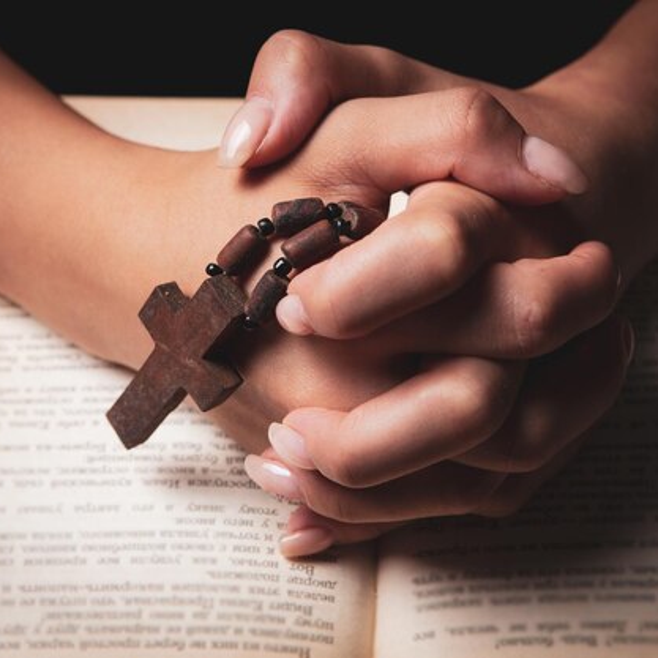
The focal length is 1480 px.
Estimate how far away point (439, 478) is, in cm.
33.0
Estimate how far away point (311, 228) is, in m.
0.32
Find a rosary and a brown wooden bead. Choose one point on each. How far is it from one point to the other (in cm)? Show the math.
Rosary: pixel (228, 311), depth ≈ 31.9 cm
Brown wooden bead: pixel (311, 245), depth ≈ 31.3 cm
Offset across the image ≈ 2.3 cm
Depth offset = 31.9 − 31.3 = 0.6 cm
Total distance = √(offset across the image² + depth offset²) = √(2.3² + 0.6²) = 2.4 cm
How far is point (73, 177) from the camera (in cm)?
36.7
